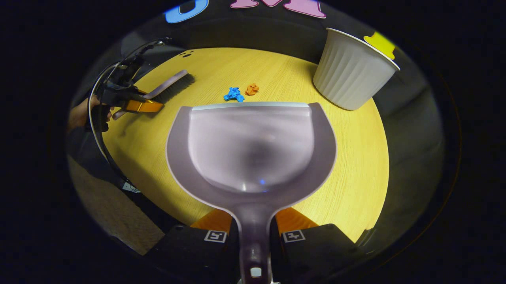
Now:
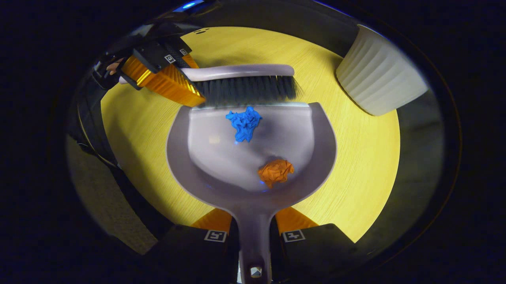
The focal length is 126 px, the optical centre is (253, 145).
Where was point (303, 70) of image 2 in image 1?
[286, 84]
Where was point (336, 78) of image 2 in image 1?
[314, 86]
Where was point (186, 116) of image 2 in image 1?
moved
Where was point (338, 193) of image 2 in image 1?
[338, 178]
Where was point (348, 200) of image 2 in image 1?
[350, 182]
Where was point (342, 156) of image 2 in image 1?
hidden
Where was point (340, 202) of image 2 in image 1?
[343, 184]
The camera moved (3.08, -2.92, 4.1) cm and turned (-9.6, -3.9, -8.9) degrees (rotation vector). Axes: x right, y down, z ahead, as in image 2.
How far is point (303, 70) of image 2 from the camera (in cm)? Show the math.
Same point in image 1: (286, 84)
Lens distortion: too large to triangulate
Depth ≈ 23.5 cm
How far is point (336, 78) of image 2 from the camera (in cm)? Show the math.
Same point in image 1: (314, 86)
Lens distortion: too large to triangulate
Depth ≈ 23.6 cm
